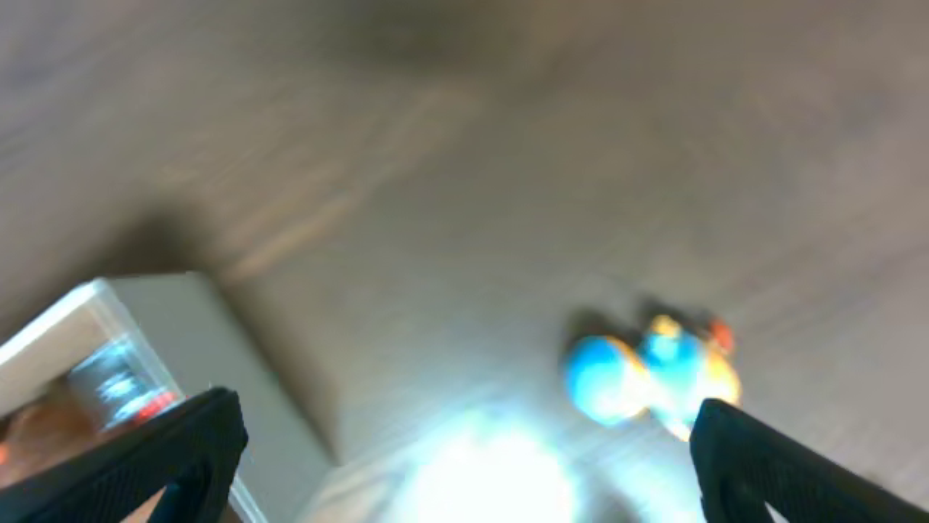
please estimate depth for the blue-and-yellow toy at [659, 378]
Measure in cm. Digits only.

30.4

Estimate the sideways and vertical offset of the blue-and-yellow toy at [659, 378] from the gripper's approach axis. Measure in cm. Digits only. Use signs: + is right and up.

[+12.8, -12.5]

